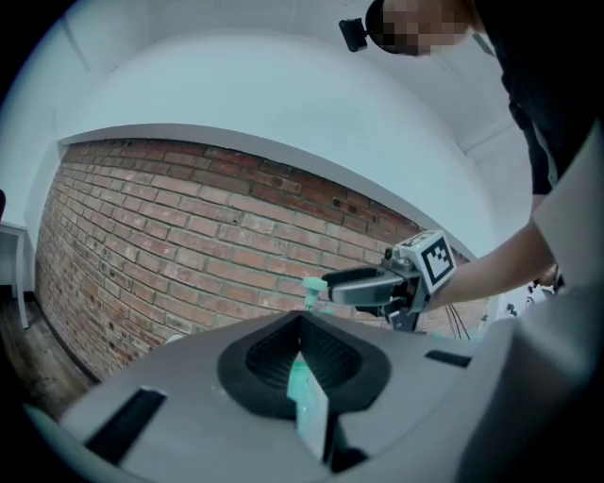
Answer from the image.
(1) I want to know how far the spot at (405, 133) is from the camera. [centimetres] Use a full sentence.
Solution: The estimated depth of the spot at (405, 133) from the camera is 56.2 centimetres.
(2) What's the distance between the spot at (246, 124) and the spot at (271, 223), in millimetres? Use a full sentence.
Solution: The spot at (246, 124) and the spot at (271, 223) sit about 331 millimetres from each other.
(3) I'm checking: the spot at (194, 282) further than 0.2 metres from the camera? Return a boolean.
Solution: true
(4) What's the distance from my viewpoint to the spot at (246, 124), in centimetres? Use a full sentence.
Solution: The spot at (246, 124) has a depth from the camera of 34.9 centimetres.
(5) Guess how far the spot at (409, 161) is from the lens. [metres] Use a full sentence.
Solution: The spot at (409, 161) lies at roughly 0.518 metres from the camera.
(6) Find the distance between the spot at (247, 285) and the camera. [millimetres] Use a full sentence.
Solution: Seen from the camera, the spot at (247, 285) lies at a depth of 434 millimetres.
